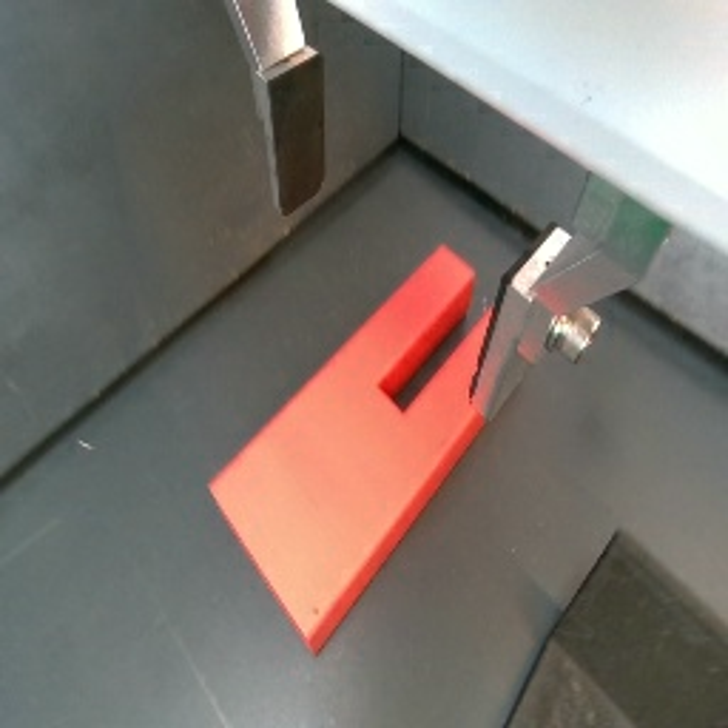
Euclidean pixel (538, 399)–pixel (245, 675) (cm) ... 16.5
viewer distance to pixel (177, 189) (cm) ... 23.7
depth to pixel (265, 27) (cm) ... 14.2
distance from pixel (280, 109) to pixel (177, 189) (cm) ... 11.0
depth order pixel (243, 587) vs pixel (538, 399) - farther ... pixel (538, 399)
